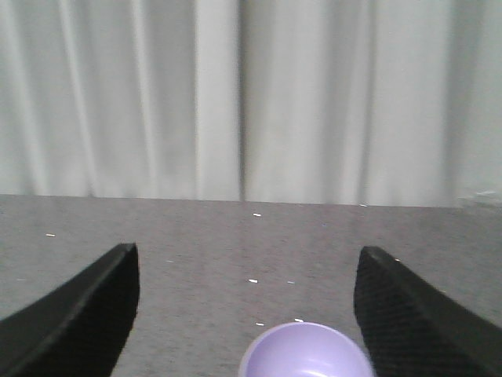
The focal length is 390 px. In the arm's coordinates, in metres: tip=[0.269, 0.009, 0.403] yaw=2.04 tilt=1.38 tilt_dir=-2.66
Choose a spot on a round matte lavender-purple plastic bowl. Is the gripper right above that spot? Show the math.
Round matte lavender-purple plastic bowl: pixel (295, 349)
Going straight down, the gripper lands: below the picture
Gap right in the picture ≈ 0.032 m
Gap up in the picture ≈ 0.193 m
Picture right, in the arm's axes = (cos(yaw), sin(yaw)) = (cos(2.04), sin(2.04)) = (-0.452, 0.892)
Picture up, in the arm's axes = (-sin(yaw), cos(yaw)) = (-0.892, -0.452)
Move = gap right × picture right + gap up × picture up = 0.032 × (-0.452, 0.892) + 0.193 × (-0.892, -0.452) = (-0.187, -0.059) m
Goal = tip + move = (0.269, 0.009) + (-0.187, -0.059) = (0.082, -0.050) m
Length of the move = √((-0.187)² + (-0.059)²) = 0.196 m
Lined up (within 0.02 m)? 0.196 ≥ 0.02, so no
